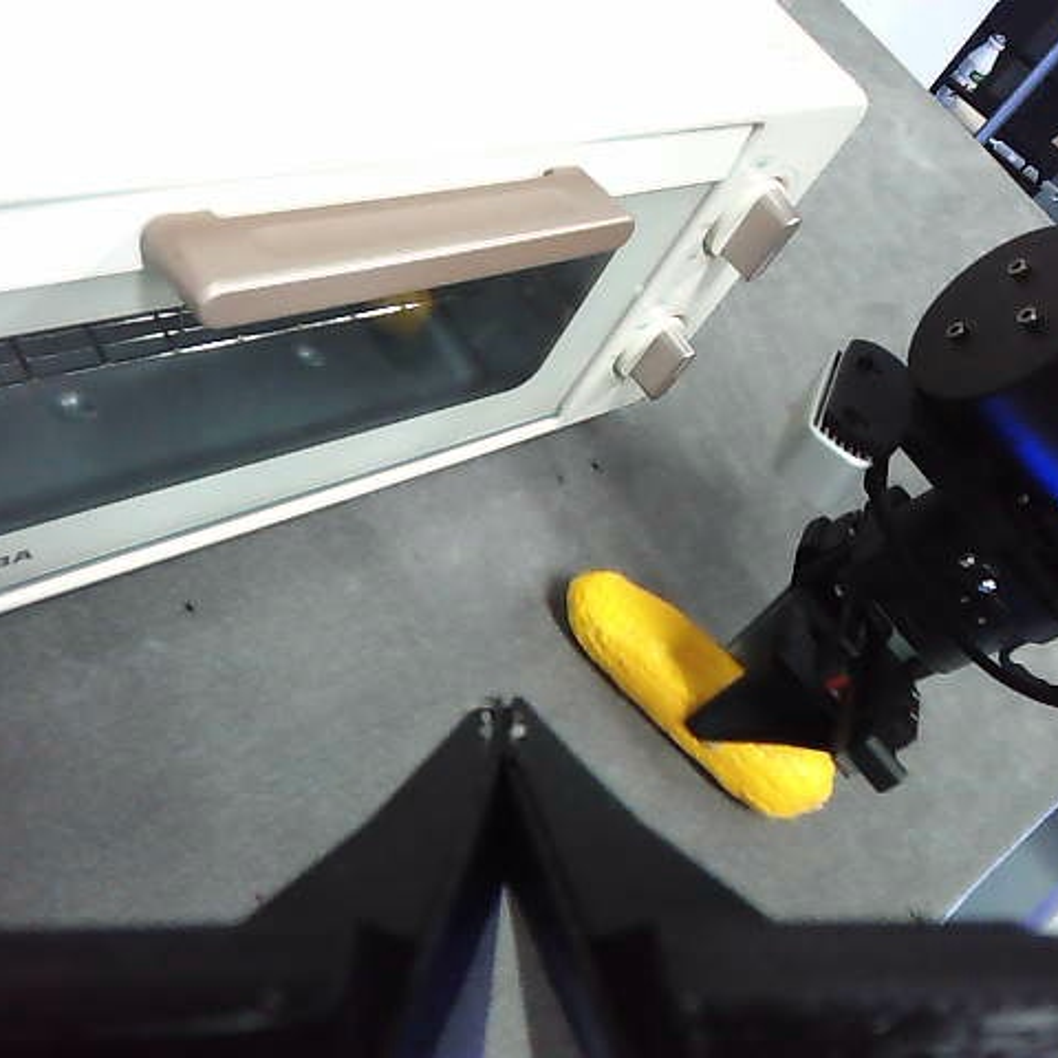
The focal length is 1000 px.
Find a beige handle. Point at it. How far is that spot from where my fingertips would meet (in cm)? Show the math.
Where the fingertips would meet: pixel (509, 770), depth ≈ 12.3 cm
Beige handle: pixel (243, 270), depth ≈ 21.7 cm
Forward = object depth - fingertip depth = 21.7 - 12.3 = 9.4 cm
Right of the fingertips ≈ -5.7 cm
Down from the fingertips ≈ -8.6 cm
Total distance = √(forward² + right² + down²) = √(9.4² + (-5.7)² + (-8.6)²) = 14.0 cm
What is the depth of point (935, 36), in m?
1.470
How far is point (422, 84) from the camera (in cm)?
26.4
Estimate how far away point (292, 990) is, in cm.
5.3
